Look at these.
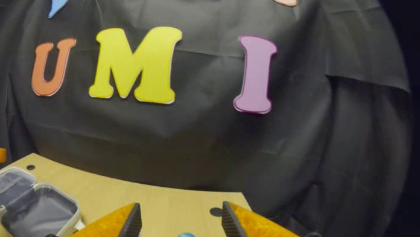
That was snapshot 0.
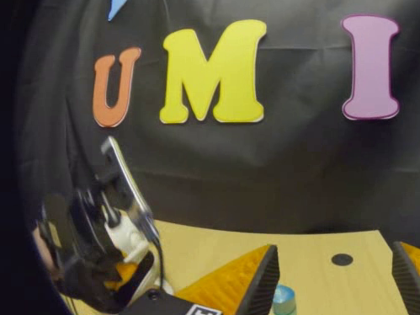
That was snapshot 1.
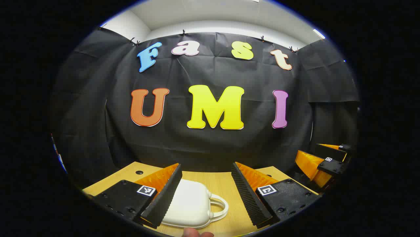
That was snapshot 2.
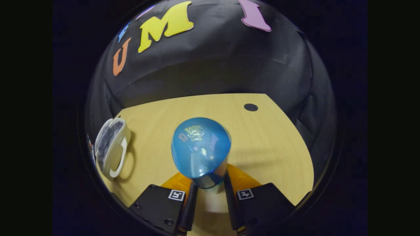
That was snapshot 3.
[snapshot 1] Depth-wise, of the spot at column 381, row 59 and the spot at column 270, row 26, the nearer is the spot at column 381, row 59.
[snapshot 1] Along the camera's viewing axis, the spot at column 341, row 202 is 0.67 m out.
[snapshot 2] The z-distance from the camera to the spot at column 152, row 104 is 0.61 m.
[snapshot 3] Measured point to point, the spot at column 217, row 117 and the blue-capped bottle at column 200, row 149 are 0.28 m apart.
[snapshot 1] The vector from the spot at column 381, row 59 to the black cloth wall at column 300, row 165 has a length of 0.40 m.
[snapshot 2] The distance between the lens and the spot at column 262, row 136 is 0.65 m.
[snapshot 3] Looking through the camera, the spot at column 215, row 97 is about 0.46 m away.
